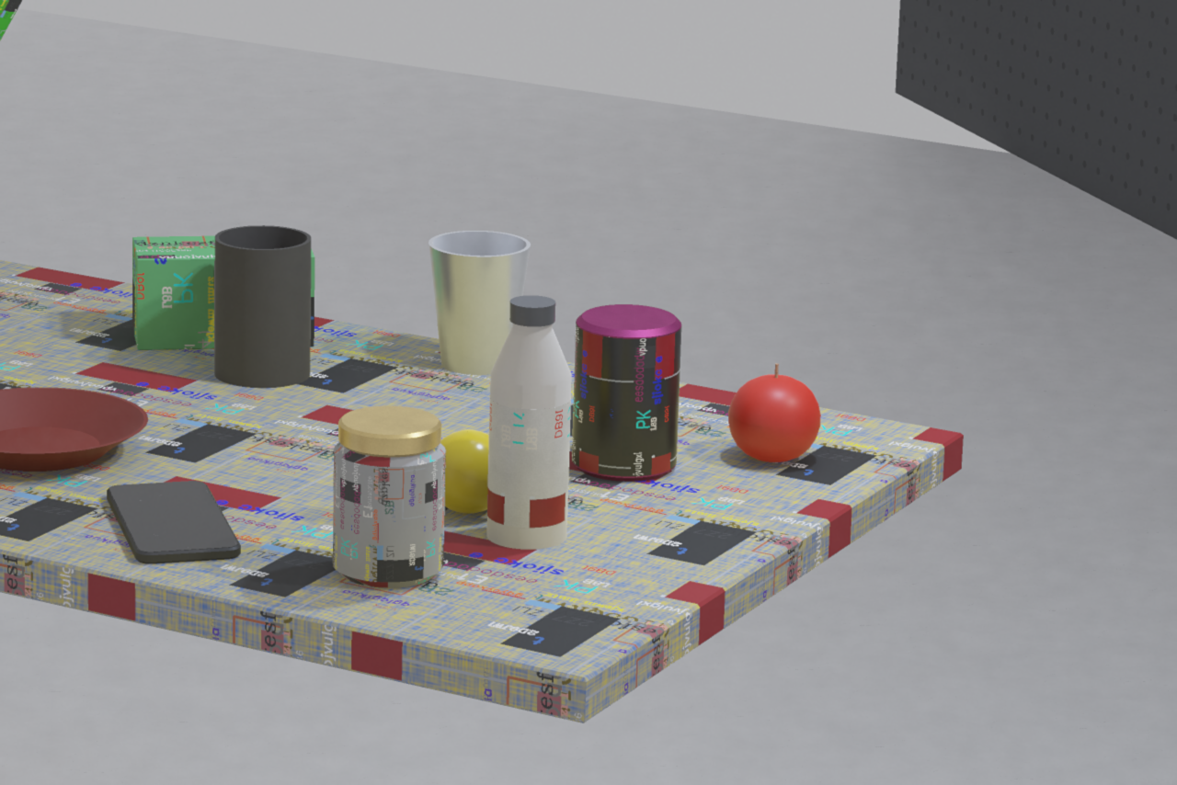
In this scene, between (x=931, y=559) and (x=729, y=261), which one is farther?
(x=729, y=261)

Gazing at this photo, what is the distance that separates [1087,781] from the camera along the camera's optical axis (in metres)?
4.472

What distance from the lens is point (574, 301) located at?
631.7 cm

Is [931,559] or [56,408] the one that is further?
[931,559]

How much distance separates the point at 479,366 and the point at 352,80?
483.4cm

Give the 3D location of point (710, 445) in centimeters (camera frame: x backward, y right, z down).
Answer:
(-286.6, 8.8, 3.8)

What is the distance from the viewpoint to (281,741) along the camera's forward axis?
4.517 metres

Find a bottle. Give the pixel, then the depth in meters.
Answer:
(529, 432), 2.614 meters

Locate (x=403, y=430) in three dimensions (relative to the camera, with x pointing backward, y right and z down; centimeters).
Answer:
(-253.6, -11.8, 2.4)

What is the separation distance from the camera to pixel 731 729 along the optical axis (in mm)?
4592

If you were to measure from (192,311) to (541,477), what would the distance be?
51.9cm

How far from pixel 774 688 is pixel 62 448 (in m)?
2.029

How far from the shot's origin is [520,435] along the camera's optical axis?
2615 mm

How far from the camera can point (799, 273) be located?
651.7 cm

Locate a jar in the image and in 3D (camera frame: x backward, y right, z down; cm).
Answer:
[389,496], at (-253.4, -12.7, 6.6)

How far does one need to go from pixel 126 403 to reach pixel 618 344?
36.6 cm

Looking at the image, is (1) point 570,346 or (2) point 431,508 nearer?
(2) point 431,508

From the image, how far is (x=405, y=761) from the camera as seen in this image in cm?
447.1

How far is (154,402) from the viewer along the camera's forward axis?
2927 mm
